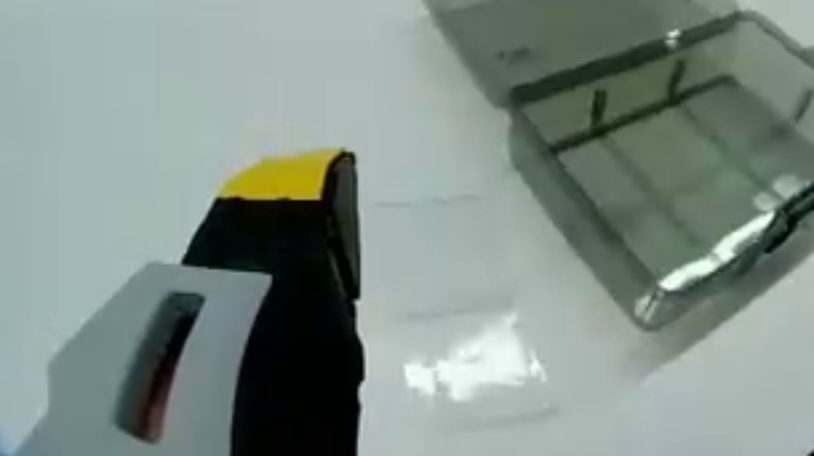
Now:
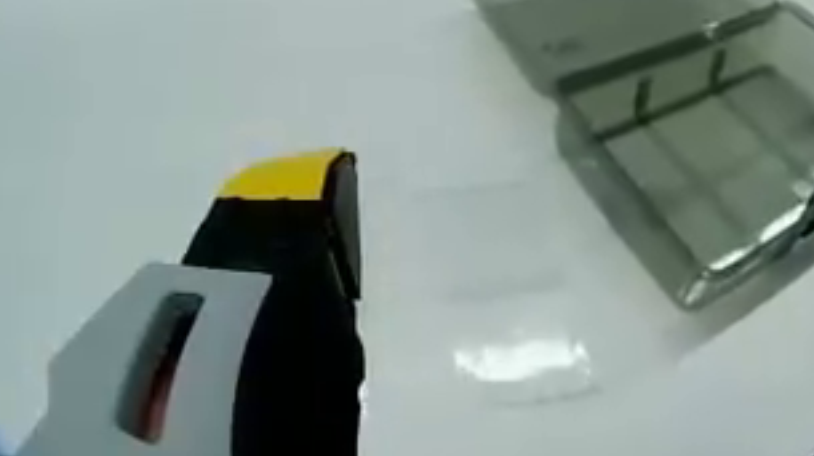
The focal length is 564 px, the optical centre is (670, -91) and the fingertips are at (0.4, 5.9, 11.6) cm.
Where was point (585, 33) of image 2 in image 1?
[541, 41]
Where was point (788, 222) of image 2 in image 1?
[751, 235]
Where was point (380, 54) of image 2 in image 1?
[334, 61]
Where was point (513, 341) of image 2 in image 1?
[469, 360]
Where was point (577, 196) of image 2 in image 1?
[533, 210]
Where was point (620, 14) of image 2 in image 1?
[577, 21]
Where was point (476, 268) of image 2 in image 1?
[429, 284]
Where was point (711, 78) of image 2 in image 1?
[669, 89]
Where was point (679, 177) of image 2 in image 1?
[636, 191]
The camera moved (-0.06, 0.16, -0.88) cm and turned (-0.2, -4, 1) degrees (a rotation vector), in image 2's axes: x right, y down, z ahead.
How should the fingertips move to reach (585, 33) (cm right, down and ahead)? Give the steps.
In image 1: (541, 41)
Lens distortion: small
With the camera's turn undone = (541, 41) rotated by (0.2, 4, -1) degrees = (584, 39)
Shift in y = 39 − 33 = 6 px, too small to triangulate
Estimated depth ≈ 30.2 cm
Right of the camera ≈ -4.6 cm
Down from the camera ≈ 6.8 cm
From the fingertips = (right, down, depth) − fingertips = (-4.6, 6.8, 30.2) − (0.4, 5.9, 11.6) = (-5.0, 0.9, 18.6) cm
Between the fingers? no
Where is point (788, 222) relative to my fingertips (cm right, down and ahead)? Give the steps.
In image 1: (751, 235)
Lens distortion: too large to triangulate
Estimated depth ≈ 18.9 cm
Right of the camera ≈ 4.5 cm
Down from the camera ≈ 12.0 cm
From the fingertips = (right, down, depth) − fingertips = (4.5, 12.0, 18.9) − (0.4, 5.9, 11.6) = (4.1, 6.1, 7.3) cm
Between the fingers? no
